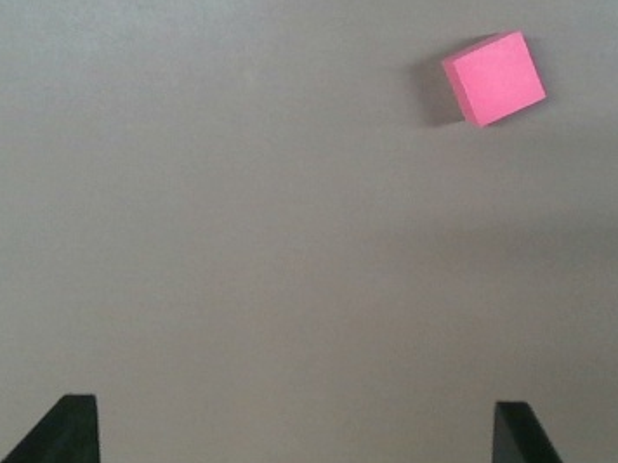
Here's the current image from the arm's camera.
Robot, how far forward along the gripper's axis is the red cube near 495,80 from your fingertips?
39.3 cm ahead.
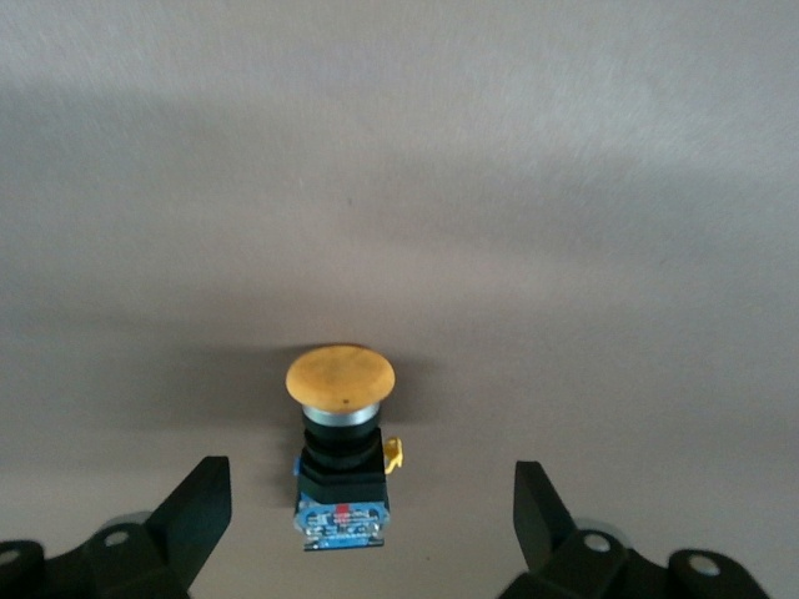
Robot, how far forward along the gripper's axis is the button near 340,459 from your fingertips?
1.4 cm ahead.
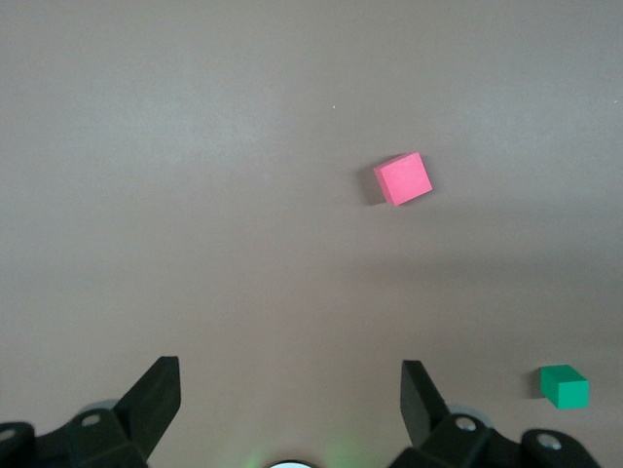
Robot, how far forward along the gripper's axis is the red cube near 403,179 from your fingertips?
39.1 cm ahead.
